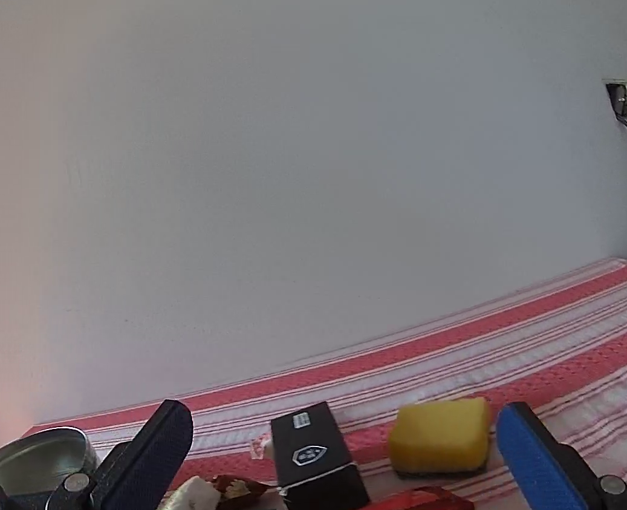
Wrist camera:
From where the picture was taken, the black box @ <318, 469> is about 0.179m away.
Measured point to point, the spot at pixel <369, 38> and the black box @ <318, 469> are 0.495m apart.
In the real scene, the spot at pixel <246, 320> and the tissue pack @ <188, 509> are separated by 0.326m, point to point.
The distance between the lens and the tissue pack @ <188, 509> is 0.177m.
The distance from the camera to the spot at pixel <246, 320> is 0.497m.
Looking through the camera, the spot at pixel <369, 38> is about 0.443m away.
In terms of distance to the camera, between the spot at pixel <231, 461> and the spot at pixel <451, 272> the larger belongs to the spot at pixel <451, 272>.
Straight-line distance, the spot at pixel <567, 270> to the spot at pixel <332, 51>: 0.459m.
